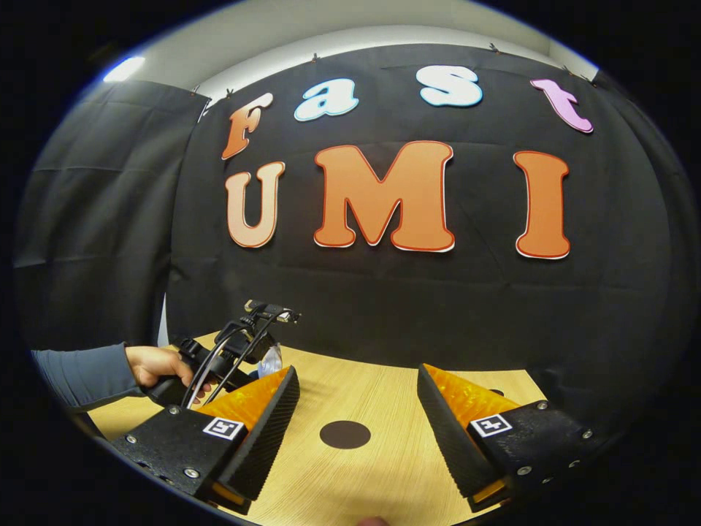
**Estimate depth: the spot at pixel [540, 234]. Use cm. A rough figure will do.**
39 centimeters

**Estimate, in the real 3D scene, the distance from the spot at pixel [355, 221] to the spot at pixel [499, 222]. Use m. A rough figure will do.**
0.35 meters

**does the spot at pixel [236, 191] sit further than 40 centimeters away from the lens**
yes

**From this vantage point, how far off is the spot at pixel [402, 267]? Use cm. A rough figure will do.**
54 centimeters

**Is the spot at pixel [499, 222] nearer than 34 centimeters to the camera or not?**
no

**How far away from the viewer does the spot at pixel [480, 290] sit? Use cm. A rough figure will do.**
48 centimeters

